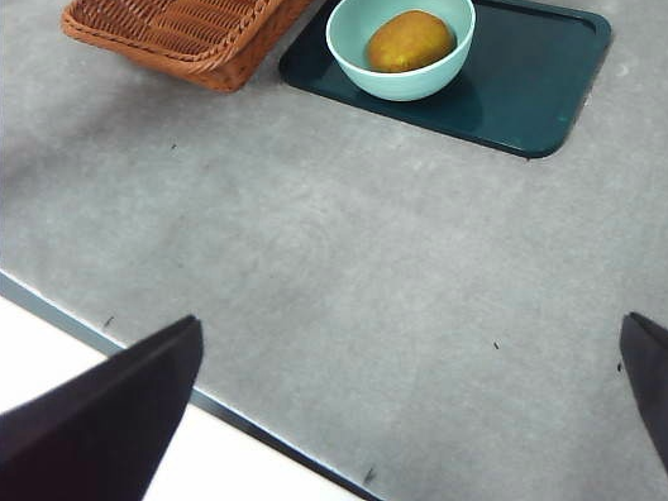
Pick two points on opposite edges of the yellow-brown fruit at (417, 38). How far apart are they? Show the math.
Real size ≈ 7.1 cm
Edges: (366, 55), (448, 28)
Size in the image = √((448 − 366)² + (55 − 28)²) = 86 px
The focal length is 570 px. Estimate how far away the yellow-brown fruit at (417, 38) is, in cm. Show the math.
Distance from the camera = focal length × real size ÷ size in the image = 570 × 7.1 ÷ 86 = 47.1 cm
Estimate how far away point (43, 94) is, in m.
0.55
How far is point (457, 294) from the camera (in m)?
0.39
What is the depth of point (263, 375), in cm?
37.2
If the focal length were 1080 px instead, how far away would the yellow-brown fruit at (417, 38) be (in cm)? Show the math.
Distance from the camera = focal length × real size ÷ size in the image = 1080 × 7.1 ÷ 86 = 89.2 cm
